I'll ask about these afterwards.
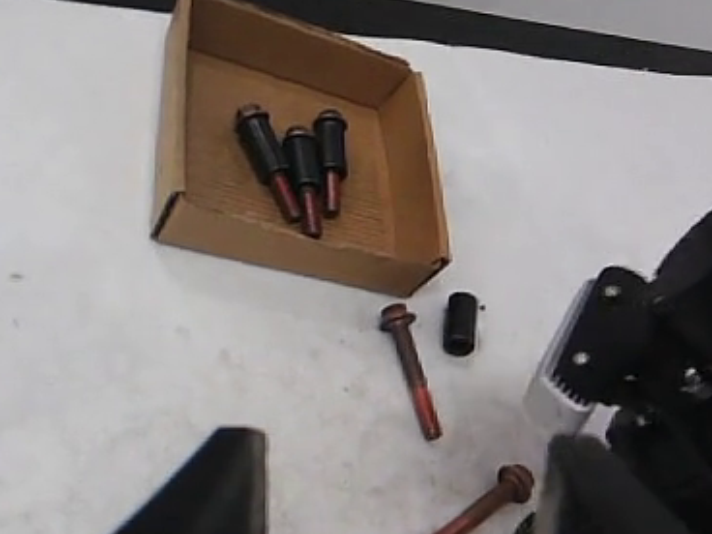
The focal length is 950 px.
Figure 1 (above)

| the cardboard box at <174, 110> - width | 16.0 centimetres |
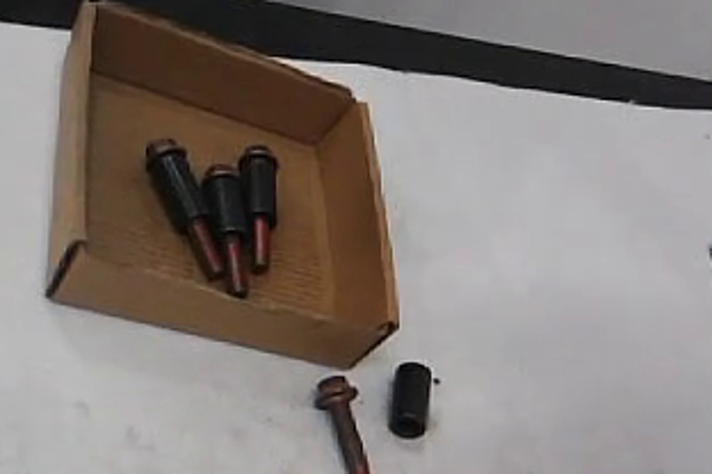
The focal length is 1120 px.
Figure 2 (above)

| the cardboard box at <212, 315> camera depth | 48.9 centimetres |
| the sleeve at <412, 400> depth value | 52.4 centimetres |
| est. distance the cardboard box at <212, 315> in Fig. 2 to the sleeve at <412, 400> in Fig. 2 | 10.3 centimetres |
